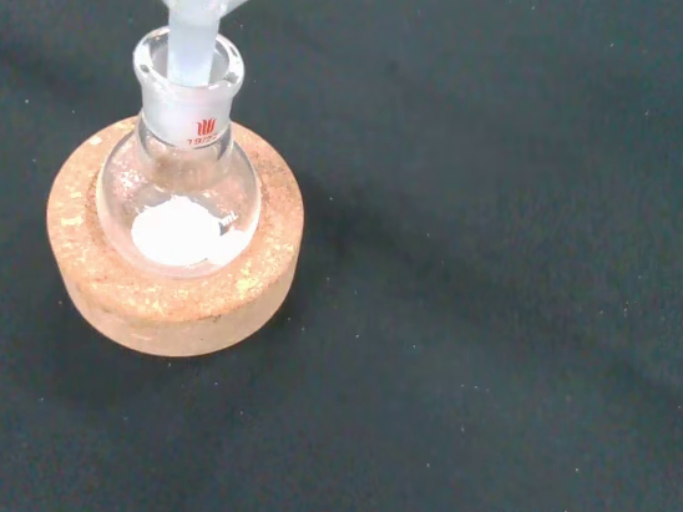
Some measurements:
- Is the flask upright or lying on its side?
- Upright.
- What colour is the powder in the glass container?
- The powder is white.
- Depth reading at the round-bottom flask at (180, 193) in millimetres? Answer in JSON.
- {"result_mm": 223}
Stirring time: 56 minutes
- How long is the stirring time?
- 56 minutes.
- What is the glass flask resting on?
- The flask is resting on a round cork ring.
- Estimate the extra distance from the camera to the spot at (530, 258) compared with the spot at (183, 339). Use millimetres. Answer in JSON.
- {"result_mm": 54}
